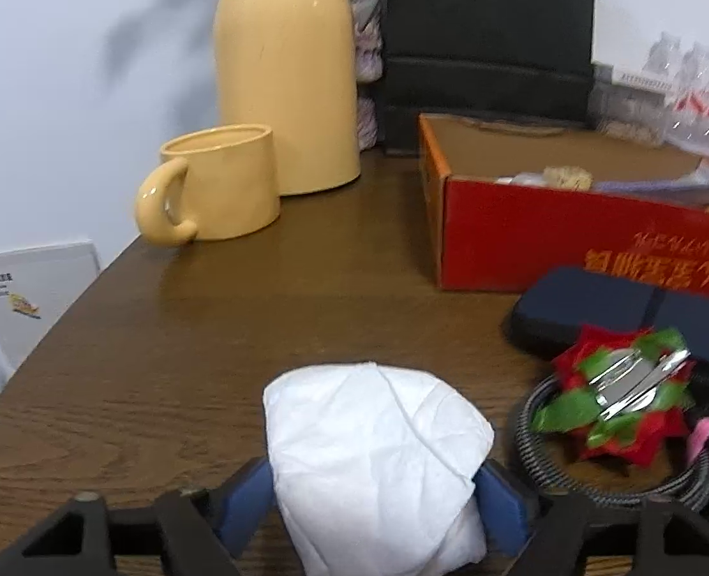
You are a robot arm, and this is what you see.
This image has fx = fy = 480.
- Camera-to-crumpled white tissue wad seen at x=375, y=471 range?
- 127 mm
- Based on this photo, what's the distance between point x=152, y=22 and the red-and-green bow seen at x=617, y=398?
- 796 mm
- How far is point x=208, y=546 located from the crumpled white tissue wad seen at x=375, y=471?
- 64 mm
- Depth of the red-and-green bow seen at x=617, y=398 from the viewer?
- 157 mm
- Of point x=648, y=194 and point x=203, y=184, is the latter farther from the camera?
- Yep
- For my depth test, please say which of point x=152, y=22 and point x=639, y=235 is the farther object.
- Point x=152, y=22
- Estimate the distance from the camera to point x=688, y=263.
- 256 mm
